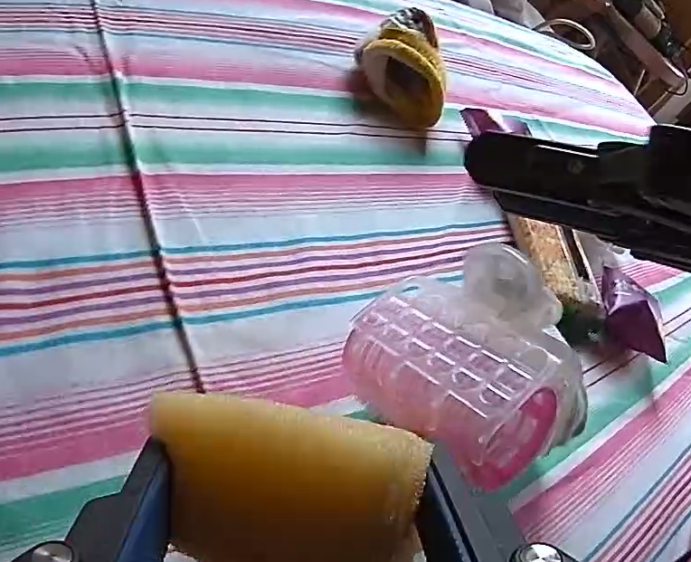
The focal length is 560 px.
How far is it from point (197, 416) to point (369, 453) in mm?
35

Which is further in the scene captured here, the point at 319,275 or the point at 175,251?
the point at 319,275

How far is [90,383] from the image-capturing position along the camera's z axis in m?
0.158

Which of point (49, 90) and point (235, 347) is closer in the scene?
point (235, 347)

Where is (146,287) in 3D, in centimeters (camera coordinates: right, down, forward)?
(-7.0, 0.2, 18.8)

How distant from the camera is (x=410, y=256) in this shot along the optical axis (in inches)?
10.52

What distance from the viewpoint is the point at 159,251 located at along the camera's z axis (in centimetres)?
19.8

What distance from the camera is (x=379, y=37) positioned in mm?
331

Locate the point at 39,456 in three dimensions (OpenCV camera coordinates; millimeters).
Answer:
(-88, 51, 138)

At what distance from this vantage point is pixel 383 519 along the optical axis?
93 millimetres

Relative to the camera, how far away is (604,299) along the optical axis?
0.307 meters

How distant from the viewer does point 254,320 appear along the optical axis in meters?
0.202

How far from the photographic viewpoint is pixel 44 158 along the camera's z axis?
0.197 m

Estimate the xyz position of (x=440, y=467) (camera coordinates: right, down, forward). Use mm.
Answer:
(18, 35, 100)

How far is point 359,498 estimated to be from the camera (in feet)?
0.309

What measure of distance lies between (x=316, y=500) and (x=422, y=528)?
0.069 ft

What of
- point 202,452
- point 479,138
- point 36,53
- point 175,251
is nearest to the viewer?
point 202,452

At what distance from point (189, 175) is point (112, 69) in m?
0.079

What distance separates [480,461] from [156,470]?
8.7 cm

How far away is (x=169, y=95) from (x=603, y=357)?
10.95 inches

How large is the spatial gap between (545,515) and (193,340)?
16.4 cm

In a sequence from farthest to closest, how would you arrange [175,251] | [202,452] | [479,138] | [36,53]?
[36,53] > [175,251] > [479,138] > [202,452]

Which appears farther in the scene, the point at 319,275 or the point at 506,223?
the point at 506,223
